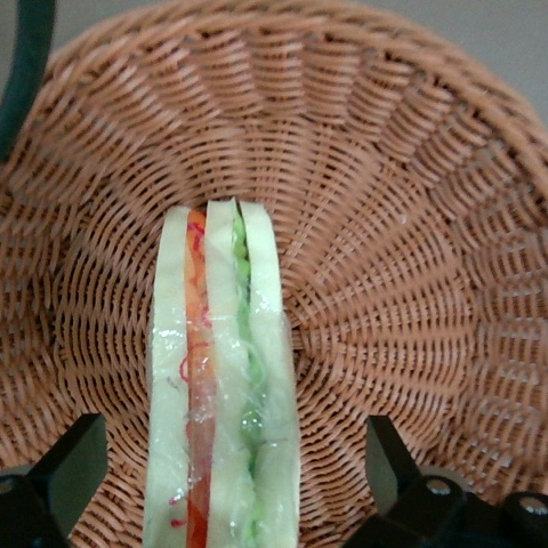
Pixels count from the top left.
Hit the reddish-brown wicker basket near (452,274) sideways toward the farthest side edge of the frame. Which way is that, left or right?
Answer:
Left
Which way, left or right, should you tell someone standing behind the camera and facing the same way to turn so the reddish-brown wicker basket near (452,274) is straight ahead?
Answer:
Right
